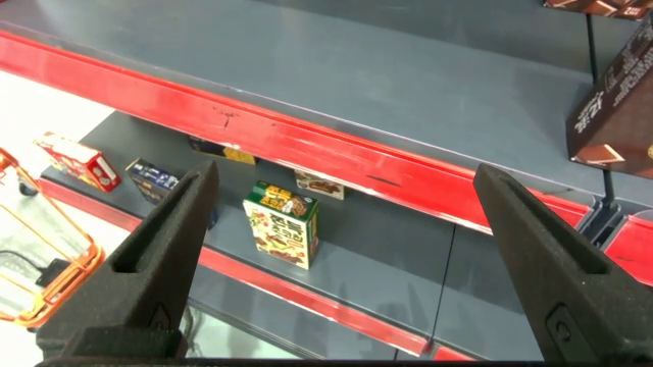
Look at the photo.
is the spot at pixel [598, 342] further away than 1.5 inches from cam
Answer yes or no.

Yes

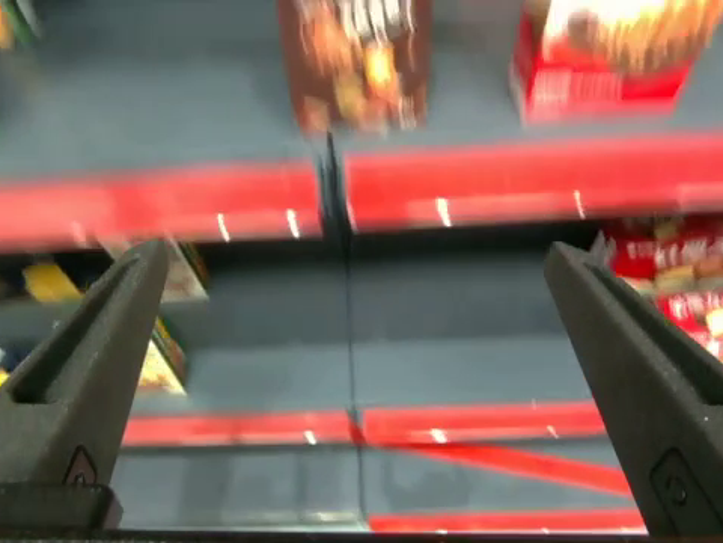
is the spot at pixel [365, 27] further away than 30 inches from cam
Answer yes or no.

No

